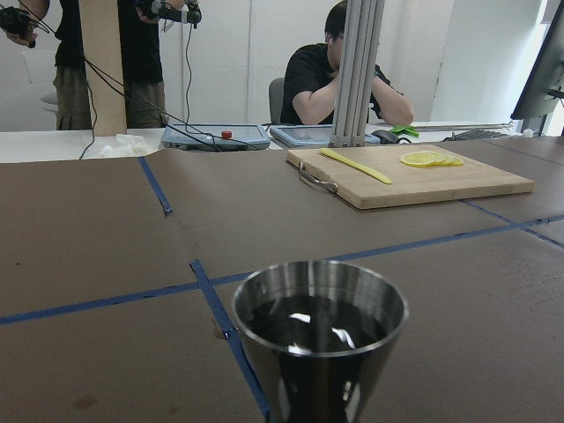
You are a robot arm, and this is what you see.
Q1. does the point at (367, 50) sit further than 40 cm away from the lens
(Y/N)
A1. Y

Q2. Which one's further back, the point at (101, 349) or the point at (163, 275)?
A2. The point at (163, 275) is the more distant one.

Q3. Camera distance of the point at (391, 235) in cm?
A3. Looks like 46.7 cm.

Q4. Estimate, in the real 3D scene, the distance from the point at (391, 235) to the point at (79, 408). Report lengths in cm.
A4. 34.7 cm

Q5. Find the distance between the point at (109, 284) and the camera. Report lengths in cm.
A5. Around 34.3 cm.

